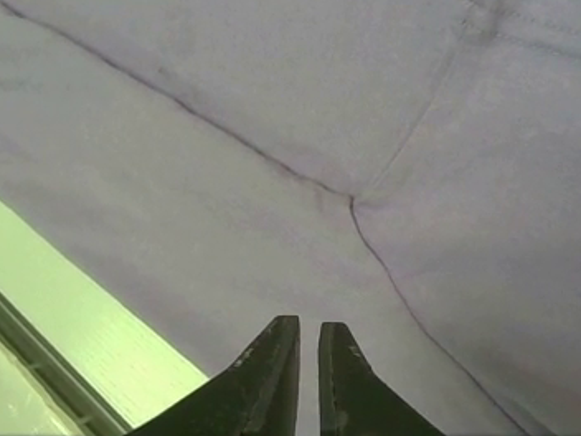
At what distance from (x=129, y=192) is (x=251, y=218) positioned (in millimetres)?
77

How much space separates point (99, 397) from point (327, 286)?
184mm

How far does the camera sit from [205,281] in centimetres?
28.6

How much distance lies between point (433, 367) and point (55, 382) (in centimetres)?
26.1

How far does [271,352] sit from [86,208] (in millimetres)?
234

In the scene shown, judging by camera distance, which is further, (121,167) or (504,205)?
(121,167)

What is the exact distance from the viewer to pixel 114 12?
0.299 m

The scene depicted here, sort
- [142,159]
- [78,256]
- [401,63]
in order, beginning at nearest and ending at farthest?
1. [401,63]
2. [142,159]
3. [78,256]

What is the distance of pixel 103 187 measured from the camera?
321mm

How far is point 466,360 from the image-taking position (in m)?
0.211

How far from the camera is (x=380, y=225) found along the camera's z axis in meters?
0.225

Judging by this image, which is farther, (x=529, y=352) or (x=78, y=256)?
(x=78, y=256)

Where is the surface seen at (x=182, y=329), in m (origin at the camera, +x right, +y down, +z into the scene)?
(-0.050, 0.052, 0.299)

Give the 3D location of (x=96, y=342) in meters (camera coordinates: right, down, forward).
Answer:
(-0.105, 0.068, 0.353)

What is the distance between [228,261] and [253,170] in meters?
0.042

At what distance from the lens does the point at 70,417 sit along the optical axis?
385 millimetres

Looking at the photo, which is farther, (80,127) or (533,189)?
(80,127)

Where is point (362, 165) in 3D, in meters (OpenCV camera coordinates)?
(0.025, -0.018, 0.228)

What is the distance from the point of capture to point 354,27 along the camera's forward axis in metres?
0.221

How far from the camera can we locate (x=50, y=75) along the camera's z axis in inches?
13.18

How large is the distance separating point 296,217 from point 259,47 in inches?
2.56

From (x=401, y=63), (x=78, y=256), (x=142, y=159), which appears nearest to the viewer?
(x=401, y=63)

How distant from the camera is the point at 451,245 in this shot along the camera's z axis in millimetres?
209
